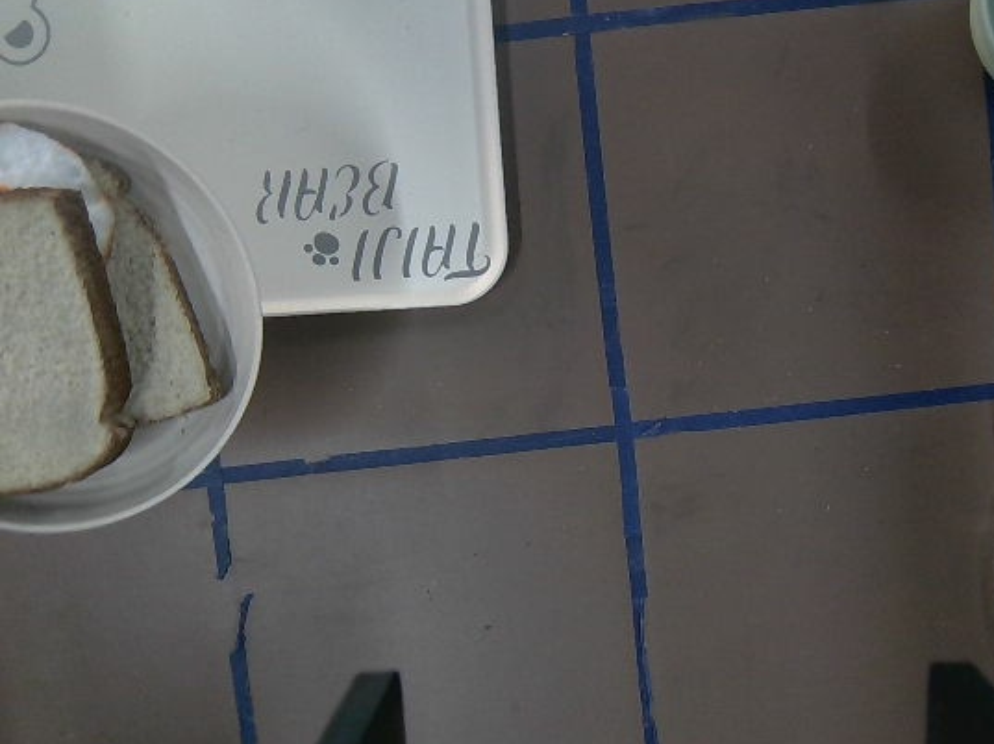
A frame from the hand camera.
fingertip-to-bread located at (63, 356) distance (millimetres) = 314
